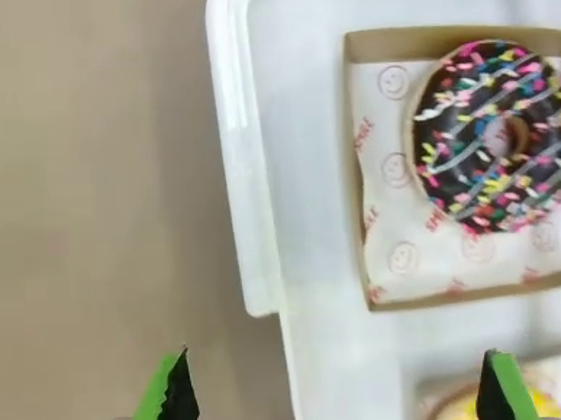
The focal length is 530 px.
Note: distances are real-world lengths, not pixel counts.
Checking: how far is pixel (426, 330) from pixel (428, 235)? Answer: 5.2 centimeters
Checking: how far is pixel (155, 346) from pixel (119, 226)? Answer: 6.6 centimeters
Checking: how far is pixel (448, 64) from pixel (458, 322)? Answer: 13.7 centimeters
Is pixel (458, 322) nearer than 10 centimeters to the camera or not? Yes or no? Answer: No
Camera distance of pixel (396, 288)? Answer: 25.8 centimeters
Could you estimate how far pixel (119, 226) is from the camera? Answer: 25.9 centimeters
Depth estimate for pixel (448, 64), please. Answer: 22.6 centimeters
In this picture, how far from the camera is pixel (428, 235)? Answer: 26.2 centimeters
